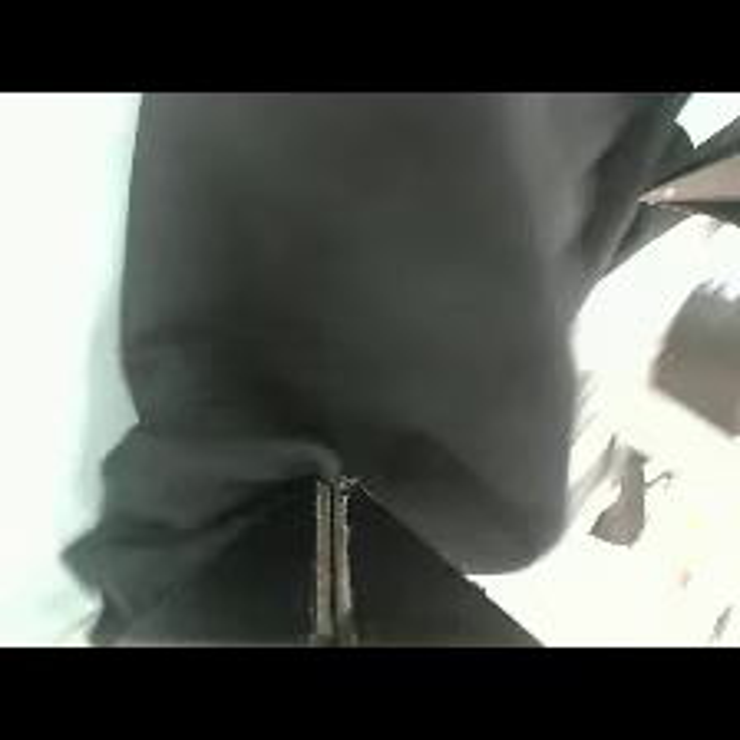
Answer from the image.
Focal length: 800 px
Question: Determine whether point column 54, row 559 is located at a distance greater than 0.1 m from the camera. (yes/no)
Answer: Yes.

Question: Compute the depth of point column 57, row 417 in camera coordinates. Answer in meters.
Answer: It's roughly 0.194 m from the lens.

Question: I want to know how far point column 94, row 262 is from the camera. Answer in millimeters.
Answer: The camera is 186 mm from point column 94, row 262.

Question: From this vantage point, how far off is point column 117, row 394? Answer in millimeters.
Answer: Depth: 207 mm.

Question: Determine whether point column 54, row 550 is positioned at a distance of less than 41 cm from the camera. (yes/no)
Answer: Yes.

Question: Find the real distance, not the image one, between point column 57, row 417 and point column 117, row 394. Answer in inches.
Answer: Just about 0.7 in.

